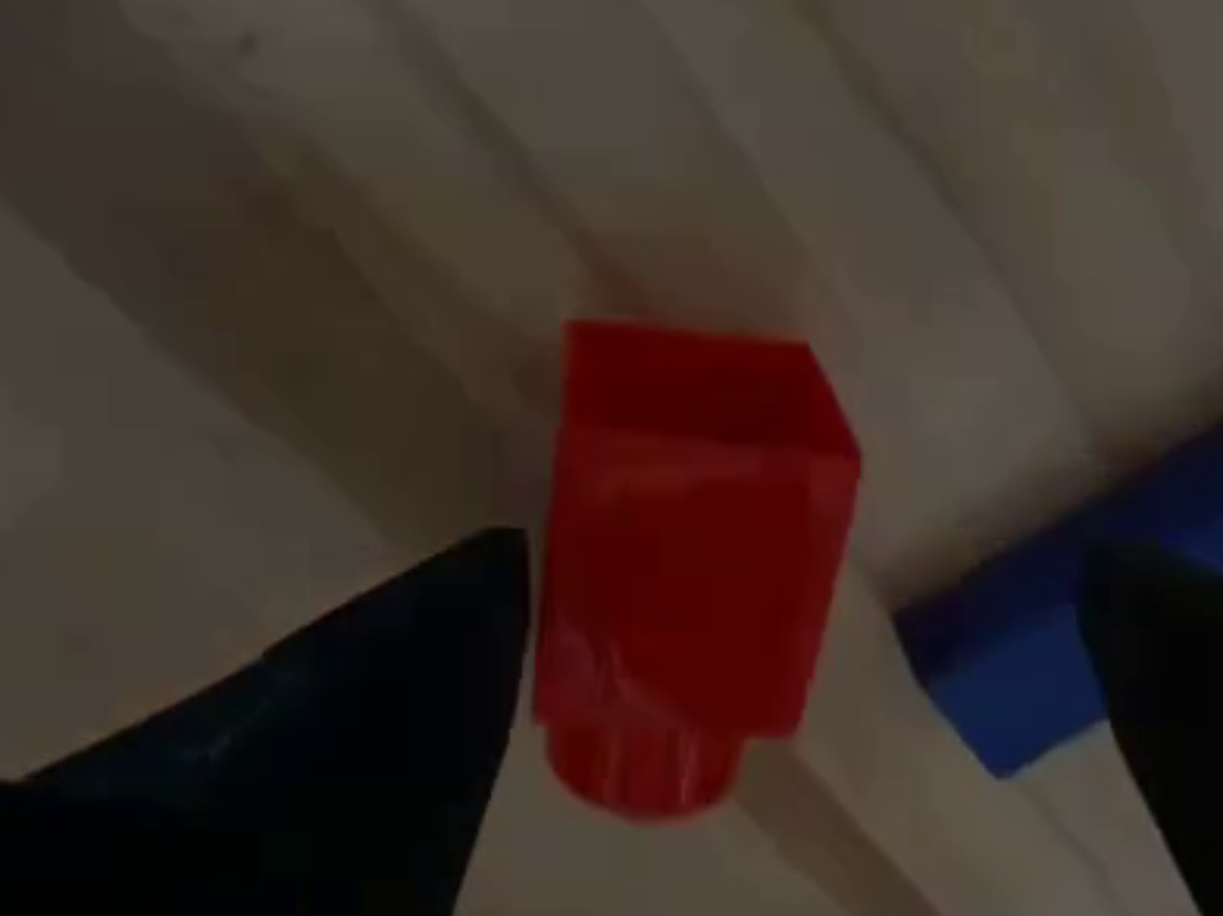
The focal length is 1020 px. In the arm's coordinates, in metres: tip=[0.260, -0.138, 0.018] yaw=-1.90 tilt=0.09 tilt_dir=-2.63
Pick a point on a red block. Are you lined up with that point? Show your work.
Red block: at (705, 442)
Going straight down, the gripper lands at: (820, 572)
Error right in the image ≈ -0.011 m
Error up in the image ≈ 0.015 m
Image right, in the arm's axes = (cos(yaw), sin(yaw)) = (cos(-1.90), sin(-1.90)) = (-0.323, -0.946)
Image up, in the arm's axes = (-sin(yaw), cos(yaw)) = (0.946, -0.323)
Move = error right × image right + error up × image up = -0.011 × (-0.323, -0.946) + 0.015 × (0.946, -0.323) = (0.018, 0.006) m
Target = tip + move = (0.260, -0.138) + (0.018, 0.006) = (0.278, -0.132) m
Distance to move = √(0.018² + 0.006²) = 0.019 m
Lined up (within 0.02 m)? 0.019 < 0.02, so yes
